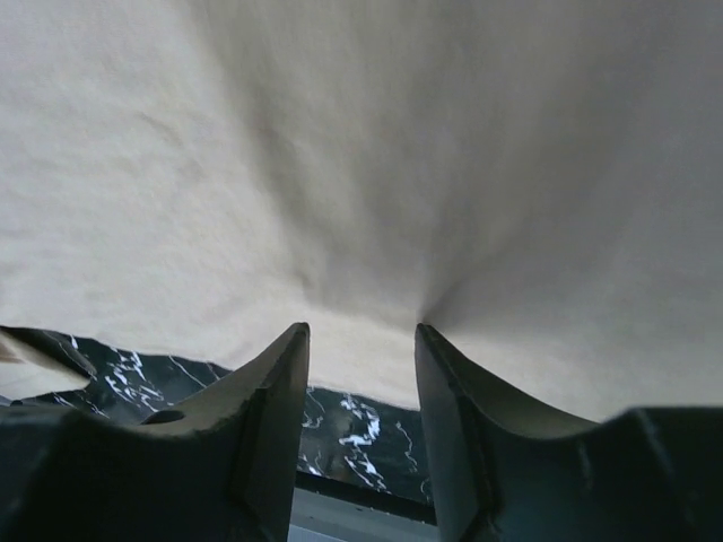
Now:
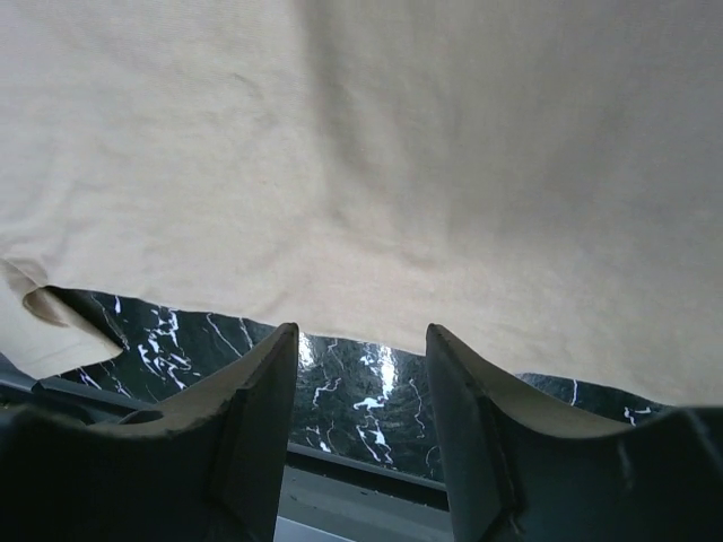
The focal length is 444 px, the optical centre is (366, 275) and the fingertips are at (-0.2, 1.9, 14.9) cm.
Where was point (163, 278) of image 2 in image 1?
[113, 322]
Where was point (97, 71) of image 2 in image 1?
out of view
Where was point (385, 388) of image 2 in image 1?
[371, 429]
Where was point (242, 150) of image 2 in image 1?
[169, 201]
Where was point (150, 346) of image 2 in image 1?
[118, 378]
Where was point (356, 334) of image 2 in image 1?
[333, 384]
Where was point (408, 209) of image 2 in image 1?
[377, 270]
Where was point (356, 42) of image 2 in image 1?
[290, 82]
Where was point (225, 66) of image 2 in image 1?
[125, 104]
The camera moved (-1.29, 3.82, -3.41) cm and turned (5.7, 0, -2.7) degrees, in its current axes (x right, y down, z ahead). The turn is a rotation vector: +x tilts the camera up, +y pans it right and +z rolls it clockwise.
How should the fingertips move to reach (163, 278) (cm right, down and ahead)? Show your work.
Same point in image 1: (113, 322)
Lens distortion: small
With the camera's turn undone = (113, 322) rotated by (-5.7, 0, 2.7) degrees = (106, 355)
Disparity in y = 355 - 278 = 77 px
Pixels from centre = 355 - 275 = 80 px
Depth = (focal length × move down - pixels from centre × move ahead) / disparity = (444 × 3.82 - 80 × (-3.41)) / 77 = (1696.08 - (-272.8)) / 77 = 1968.88 / 77 = 25.6 cm
Right of the camera = (x - centre x) × depth / focal length = (163 - 366) × 25.6 / 444 = -11.7 cm
Down from the camera = (y - centre y) × depth / focal length = (278 - 275) × 25.6 / 444 = 0.2 cm
Offset = (right, down, depth) - fingertips = (-11.7, 0.2, 25.6) - (-0.2, 1.9, 14.9) = (-11.5, -1.7, 10.7) cm
Between the fingers? no
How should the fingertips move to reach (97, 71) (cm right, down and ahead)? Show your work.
Same point in image 1: out of view, so can't triangulate
Depth ≈ 17.7 cm
Right of the camera ≈ -10.9 cm
Down from the camera ≈ -8.3 cm
Offset = (right, down, depth) - fingertips = (-10.9, -8.3, 17.7) - (-0.2, 1.9, 14.9) = (-10.7, -10.2, 2.8) cm
Between the fingers? no
